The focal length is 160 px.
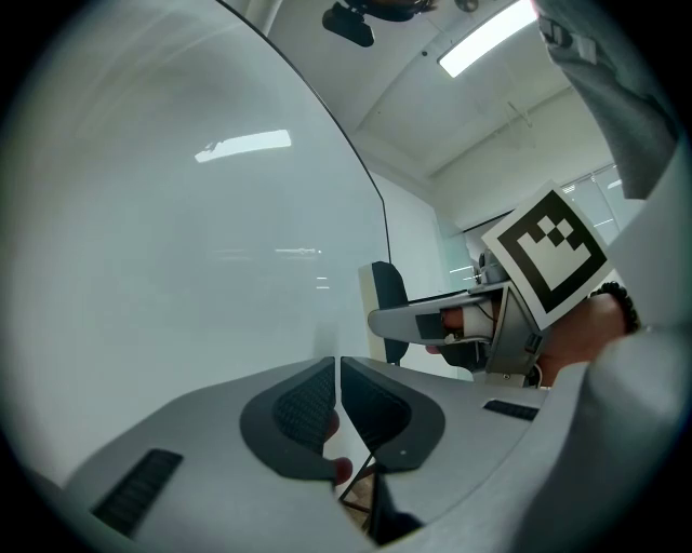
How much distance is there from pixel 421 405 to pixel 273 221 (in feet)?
0.62

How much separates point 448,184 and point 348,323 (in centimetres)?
308.7

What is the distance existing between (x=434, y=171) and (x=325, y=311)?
3129mm

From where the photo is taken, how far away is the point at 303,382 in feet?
0.23

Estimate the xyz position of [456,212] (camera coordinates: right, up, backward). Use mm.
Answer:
(1821, 1070, -2290)

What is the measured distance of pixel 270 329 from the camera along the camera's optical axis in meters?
0.14

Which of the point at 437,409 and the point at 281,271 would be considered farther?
the point at 281,271

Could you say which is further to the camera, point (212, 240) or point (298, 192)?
point (298, 192)

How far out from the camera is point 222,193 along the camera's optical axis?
0.11m

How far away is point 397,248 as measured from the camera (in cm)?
125.3

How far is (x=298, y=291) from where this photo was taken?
0.18m

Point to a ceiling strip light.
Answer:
(487, 38)

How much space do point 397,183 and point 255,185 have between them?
2.23 meters

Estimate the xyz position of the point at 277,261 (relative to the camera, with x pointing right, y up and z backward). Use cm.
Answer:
(-7.2, 1.6, -16.2)

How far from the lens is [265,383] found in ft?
0.21

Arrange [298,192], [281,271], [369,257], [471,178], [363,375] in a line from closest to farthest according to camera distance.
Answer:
[363,375]
[281,271]
[298,192]
[369,257]
[471,178]

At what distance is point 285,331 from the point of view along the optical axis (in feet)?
0.52

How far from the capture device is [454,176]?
2.16 meters
